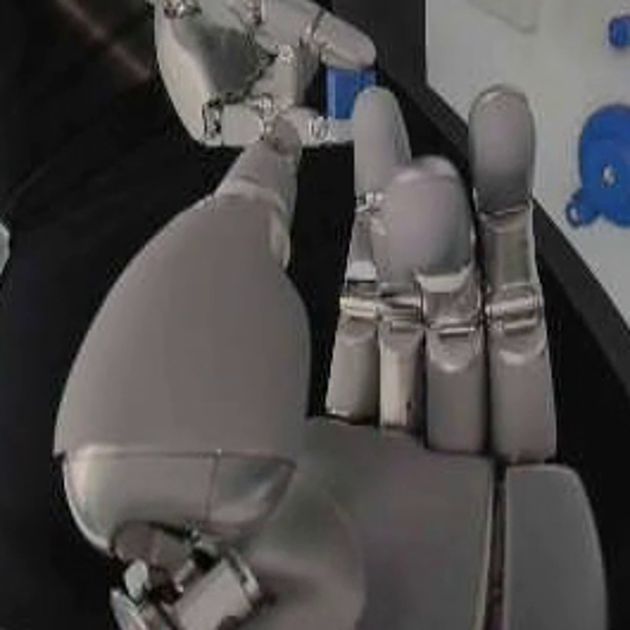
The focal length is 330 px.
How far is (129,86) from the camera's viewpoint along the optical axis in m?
1.000

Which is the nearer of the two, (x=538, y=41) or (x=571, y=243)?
(x=538, y=41)

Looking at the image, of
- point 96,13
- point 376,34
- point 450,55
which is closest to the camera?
point 450,55

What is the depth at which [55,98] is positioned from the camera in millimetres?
917

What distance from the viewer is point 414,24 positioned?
284 mm

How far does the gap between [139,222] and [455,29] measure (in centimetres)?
102.8

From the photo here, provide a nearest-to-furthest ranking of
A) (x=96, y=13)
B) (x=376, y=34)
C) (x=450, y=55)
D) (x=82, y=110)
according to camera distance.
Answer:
1. (x=450, y=55)
2. (x=376, y=34)
3. (x=96, y=13)
4. (x=82, y=110)

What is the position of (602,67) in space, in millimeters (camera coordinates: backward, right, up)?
(-112, 163, 101)

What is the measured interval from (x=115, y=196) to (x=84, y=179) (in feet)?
1.095

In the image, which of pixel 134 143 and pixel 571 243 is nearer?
pixel 571 243

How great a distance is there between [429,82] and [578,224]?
8.53 inches

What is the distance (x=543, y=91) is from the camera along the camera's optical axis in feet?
0.538

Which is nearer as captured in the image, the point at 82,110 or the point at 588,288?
the point at 588,288

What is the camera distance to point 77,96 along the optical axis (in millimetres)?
949

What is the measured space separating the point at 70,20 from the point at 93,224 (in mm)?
628

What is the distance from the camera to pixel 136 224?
96.1 cm

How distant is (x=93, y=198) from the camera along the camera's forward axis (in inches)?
43.64

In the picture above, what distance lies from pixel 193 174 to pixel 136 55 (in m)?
0.482

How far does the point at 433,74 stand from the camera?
0.942 feet

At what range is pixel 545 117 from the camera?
173 millimetres

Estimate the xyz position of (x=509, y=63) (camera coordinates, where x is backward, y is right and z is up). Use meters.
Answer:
(-0.182, 0.148, 0.145)

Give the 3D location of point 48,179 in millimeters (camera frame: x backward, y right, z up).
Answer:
(-1126, -1235, 432)

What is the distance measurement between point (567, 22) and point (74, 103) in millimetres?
1502
